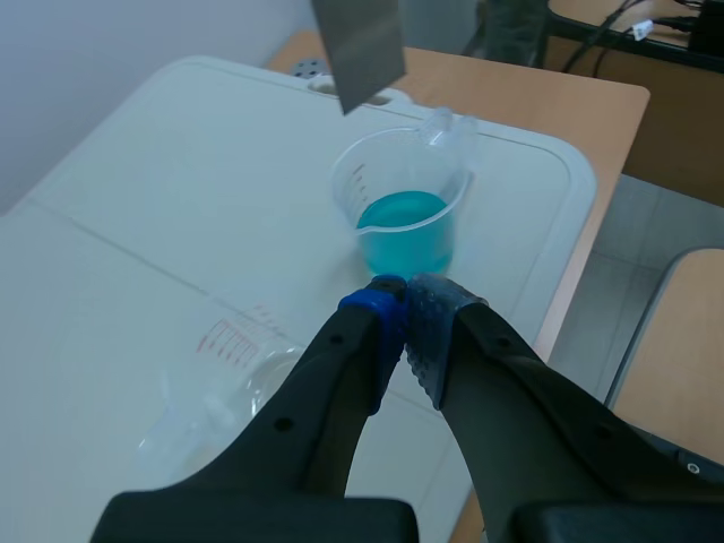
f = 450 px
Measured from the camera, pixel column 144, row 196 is 0.466 m away.
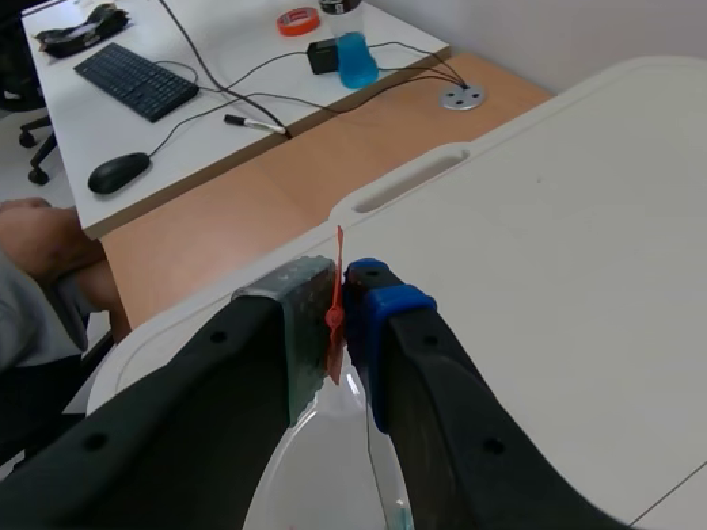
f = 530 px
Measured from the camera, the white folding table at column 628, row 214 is 0.348 m away.
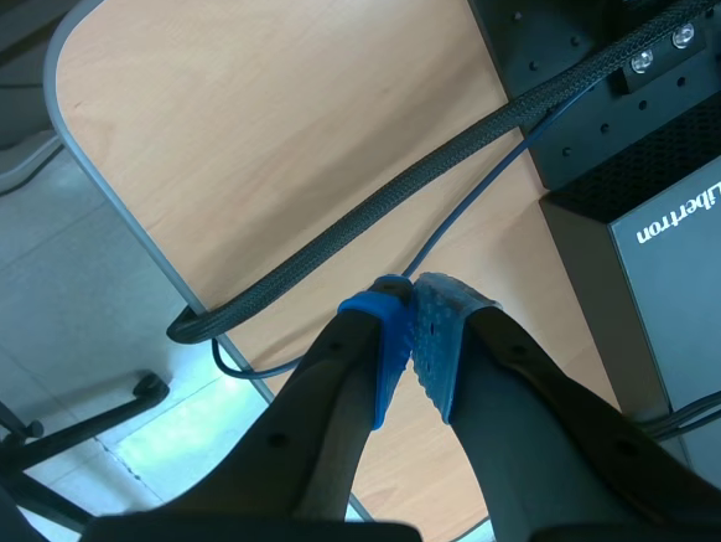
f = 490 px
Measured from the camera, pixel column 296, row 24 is 0.282 m away.
